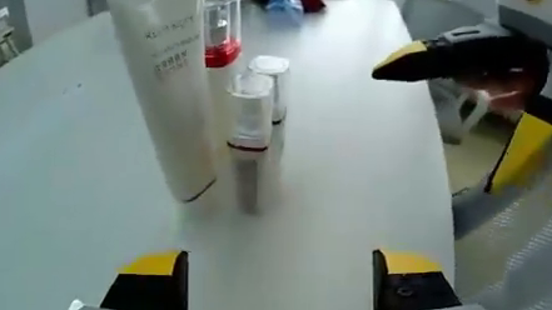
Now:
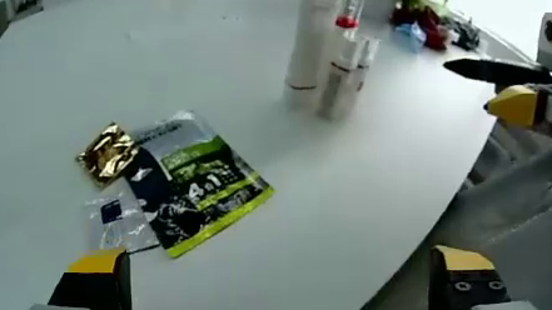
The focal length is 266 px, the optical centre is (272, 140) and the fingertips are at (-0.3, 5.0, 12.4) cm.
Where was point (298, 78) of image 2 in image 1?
[185, 187]
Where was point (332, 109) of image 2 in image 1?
[258, 202]
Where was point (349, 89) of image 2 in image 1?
[273, 169]
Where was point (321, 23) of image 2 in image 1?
[184, 89]
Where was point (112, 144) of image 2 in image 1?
out of view
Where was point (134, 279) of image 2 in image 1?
out of view
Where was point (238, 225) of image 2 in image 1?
out of view
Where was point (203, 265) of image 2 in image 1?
out of view
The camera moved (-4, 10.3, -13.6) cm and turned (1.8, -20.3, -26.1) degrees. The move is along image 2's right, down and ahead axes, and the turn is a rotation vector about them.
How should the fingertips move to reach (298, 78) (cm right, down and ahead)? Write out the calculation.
Same point in image 1: (185, 187)
Lens distortion: small
Corrected for the turn = (185, 187) rotated by (-1.8, 20.3, 26.1) degrees = (266, 172)
Disparity in y = 172 - 78 = 94 px
Pixels from centre = 172 - 140 = 32 px
Depth = (focal length * move down - pixels from centre * move ahead) / disparity = (266 * 10.3 - 32 * (-13.6)) / 94 = (2739.8 - (-435.2)) / 94 = 3175 / 94 = 33.8 cm
Right of the camera ~ 3.3 cm
Down from the camera ~ -8.1 cm
Offset = (right, down, depth) - fingertips = (3.3, -8.1, 33.8) - (-0.3, 5.0, 12.4) = (3.6, -13.1, 21.4) cm
Between the fingers? no
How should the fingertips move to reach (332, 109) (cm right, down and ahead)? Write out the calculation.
Same point in image 1: (258, 202)
Lens distortion: small
Corrected for the turn = (258, 202) rotated by (-1.8, 20.3, 26.1) degrees = (322, 221)
Disparity in y = 221 - 109 = 112 px
Pixels from centre = 221 - 140 = 81 px
Depth = (focal length * move down - pixels from centre * move ahead) / disparity = (266 * 10.3 - 81 * (-13.6)) / 112 = (2739.8 - (-1101.6)) / 112 = 3841.4 / 112 = 34.3 cm
Right of the camera = (x - centre x) * depth / focal length = (332 - 272) * 34.3 / 266 = 7.7 cm
Down from the camera = (y - centre y) * depth / focal length = (109 - 140) * 34.3 / 266 = -4.0 cm
Offset = (right, down, depth) - fingertips = (7.7, -4.0, 34.3) - (-0.3, 5.0, 12.4) = (8.0, -9.0, 21.9) cm
Between the fingers? no
